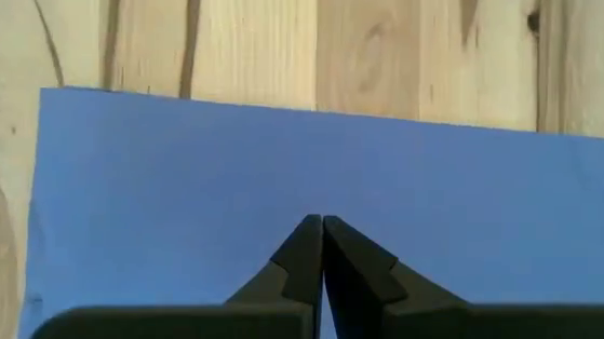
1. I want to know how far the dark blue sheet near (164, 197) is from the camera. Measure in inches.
Estimated at 5.4 in.
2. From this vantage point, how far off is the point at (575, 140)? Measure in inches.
6.0 in from the camera.
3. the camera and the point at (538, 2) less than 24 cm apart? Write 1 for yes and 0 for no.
1
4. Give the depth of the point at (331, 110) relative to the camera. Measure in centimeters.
About 14.5 cm from the camera.
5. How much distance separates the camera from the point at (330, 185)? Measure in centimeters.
14.3 cm or so.
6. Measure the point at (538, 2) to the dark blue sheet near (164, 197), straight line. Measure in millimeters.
That's roughly 178 mm.
